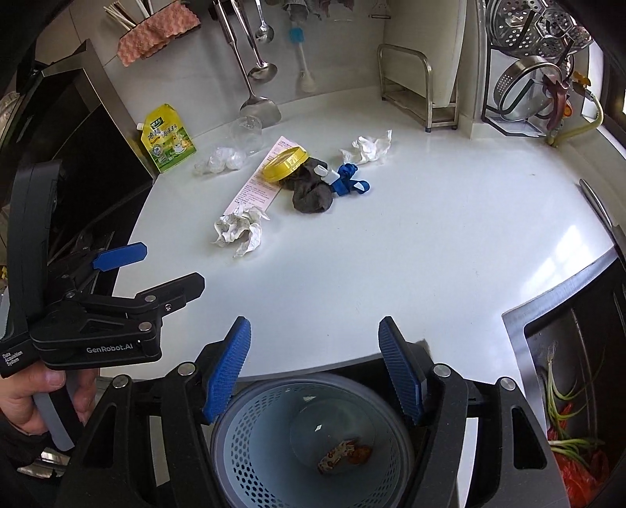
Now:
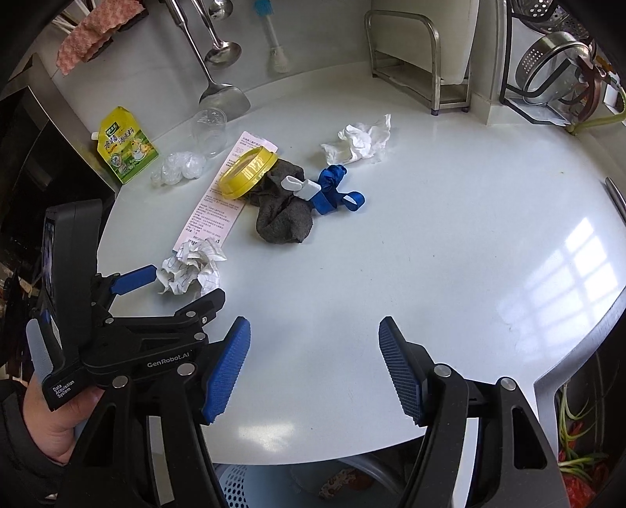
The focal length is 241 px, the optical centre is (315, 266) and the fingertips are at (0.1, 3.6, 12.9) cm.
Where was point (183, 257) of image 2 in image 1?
[239, 214]
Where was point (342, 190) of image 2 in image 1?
[354, 179]
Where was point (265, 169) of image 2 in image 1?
[299, 163]
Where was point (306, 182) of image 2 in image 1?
[330, 171]
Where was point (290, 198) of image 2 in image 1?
[317, 182]
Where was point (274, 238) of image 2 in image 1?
[305, 208]
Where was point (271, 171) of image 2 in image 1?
[304, 164]
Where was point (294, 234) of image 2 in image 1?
[320, 204]
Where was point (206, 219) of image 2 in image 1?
[251, 195]
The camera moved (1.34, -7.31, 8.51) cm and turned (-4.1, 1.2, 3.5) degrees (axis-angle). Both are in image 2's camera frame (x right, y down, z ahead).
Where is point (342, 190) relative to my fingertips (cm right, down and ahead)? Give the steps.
In image 1: (354, 179)
Lens distortion: too large to triangulate
Depth ≈ 25.0 cm
Right of the camera ≈ 2.9 cm
Down from the camera ≈ -8.2 cm
From the fingertips = (right, down, depth) - fingertips = (2.9, -8.2, 25.0) - (0.1, 3.6, 12.9) = (2.8, -11.8, 12.1) cm
If I closed now, would that point be between the fingertips? no
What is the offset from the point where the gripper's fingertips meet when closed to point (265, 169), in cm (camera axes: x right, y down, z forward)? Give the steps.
In image 1: (299, 163)
Lens distortion: too large to triangulate
Depth ≈ 22.7 cm
Right of the camera ≈ -5.0 cm
Down from the camera ≈ -9.8 cm
From the fingertips = (right, down, depth) - fingertips = (-5.0, -9.8, 22.7) - (0.1, 3.6, 12.9) = (-5.1, -13.4, 9.8) cm
If I closed now, would that point be between the fingertips? no
